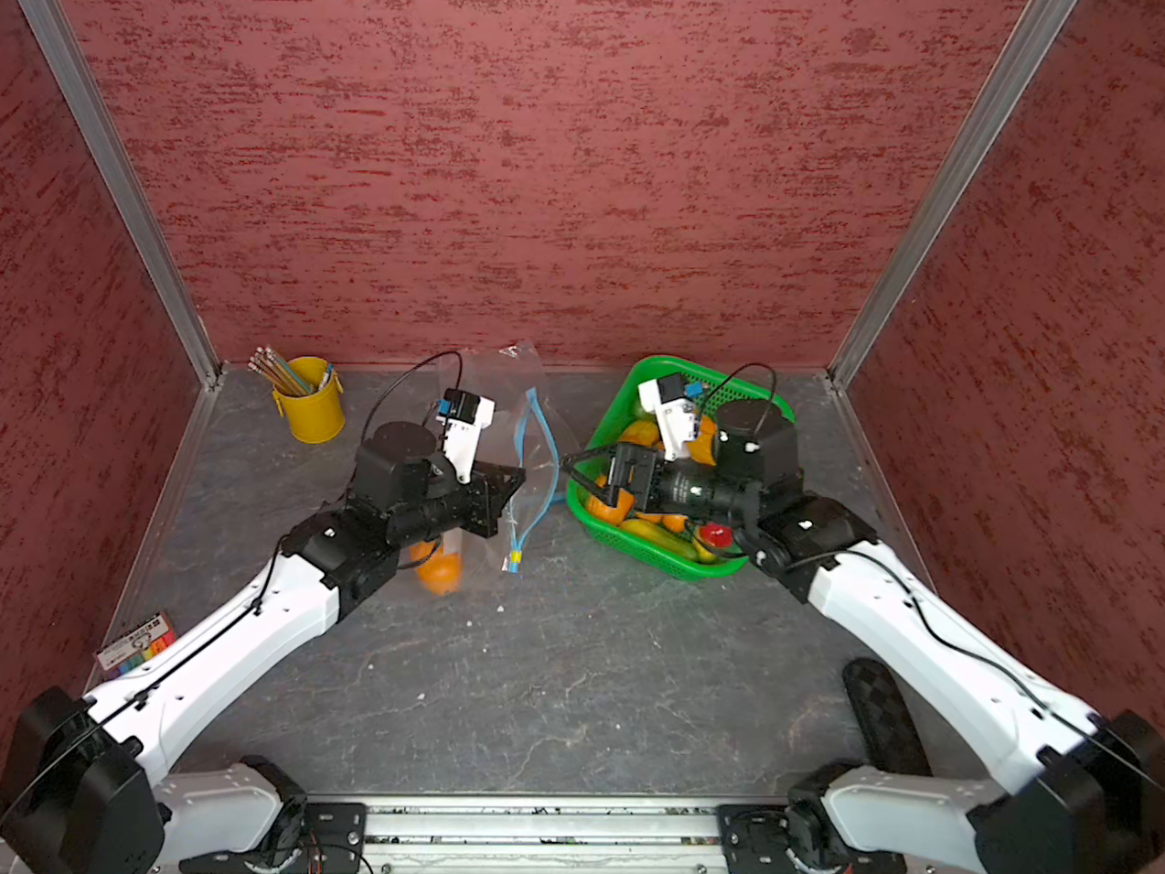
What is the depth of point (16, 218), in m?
0.771
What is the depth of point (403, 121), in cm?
89.8
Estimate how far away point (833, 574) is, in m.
0.524
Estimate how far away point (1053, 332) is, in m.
0.800
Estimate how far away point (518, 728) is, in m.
0.839
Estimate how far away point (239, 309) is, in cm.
116.8
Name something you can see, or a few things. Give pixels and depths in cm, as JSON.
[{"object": "sticks in yellow cup", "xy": [263, 360], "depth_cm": 99.8}]
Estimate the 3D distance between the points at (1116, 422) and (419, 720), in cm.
86.9
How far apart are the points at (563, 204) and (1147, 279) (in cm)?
67.5
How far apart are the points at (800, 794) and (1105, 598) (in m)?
0.409
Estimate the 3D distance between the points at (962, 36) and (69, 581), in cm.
133.9
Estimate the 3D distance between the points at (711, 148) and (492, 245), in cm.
34.7
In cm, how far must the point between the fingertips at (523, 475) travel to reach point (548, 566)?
26.9
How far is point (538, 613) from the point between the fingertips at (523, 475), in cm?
27.2
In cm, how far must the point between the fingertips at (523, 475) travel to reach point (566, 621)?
28.1
